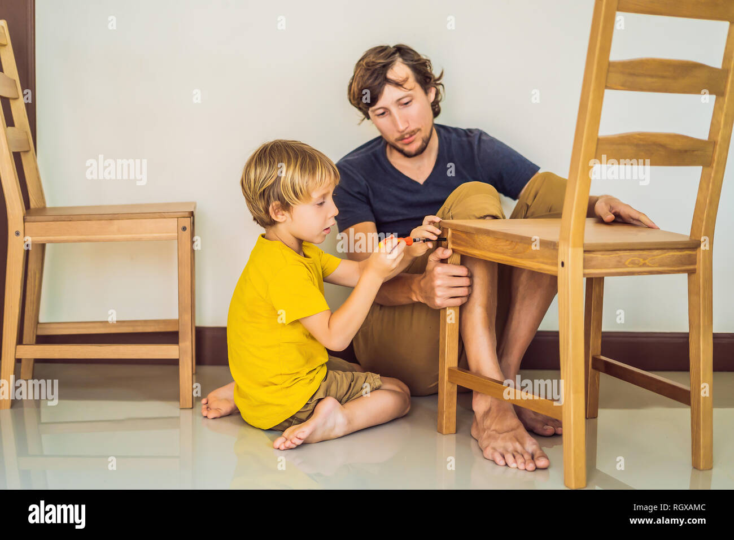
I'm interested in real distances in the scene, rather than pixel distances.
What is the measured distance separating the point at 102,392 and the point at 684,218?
192 centimetres

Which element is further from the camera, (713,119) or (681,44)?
(681,44)

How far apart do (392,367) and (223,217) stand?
806 millimetres

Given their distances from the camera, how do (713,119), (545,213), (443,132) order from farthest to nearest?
(443,132), (545,213), (713,119)

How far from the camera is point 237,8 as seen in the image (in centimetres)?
207

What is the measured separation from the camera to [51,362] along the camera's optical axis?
215 centimetres

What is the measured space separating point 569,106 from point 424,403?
1.08m

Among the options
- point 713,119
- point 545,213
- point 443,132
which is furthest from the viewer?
point 443,132

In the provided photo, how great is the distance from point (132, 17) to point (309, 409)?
1.42 metres

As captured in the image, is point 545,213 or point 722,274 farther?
point 722,274

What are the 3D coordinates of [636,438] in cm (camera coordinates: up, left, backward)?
(-40, -64, -154)

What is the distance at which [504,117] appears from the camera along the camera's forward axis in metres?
2.11

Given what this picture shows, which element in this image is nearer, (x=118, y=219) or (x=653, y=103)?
(x=118, y=219)

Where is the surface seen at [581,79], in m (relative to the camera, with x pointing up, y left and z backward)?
(0.62, -0.70, -2.11)

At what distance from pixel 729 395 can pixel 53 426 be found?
72.9 inches

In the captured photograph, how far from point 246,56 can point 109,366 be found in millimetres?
1112

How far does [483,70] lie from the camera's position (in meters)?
2.10

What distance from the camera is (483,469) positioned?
1.36m

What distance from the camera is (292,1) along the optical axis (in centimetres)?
206

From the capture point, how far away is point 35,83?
6.84ft

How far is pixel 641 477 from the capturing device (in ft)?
4.35

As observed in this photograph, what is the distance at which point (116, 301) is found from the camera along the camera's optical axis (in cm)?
217

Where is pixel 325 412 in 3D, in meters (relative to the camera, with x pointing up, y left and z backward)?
(-0.33, 0.10, -1.48)
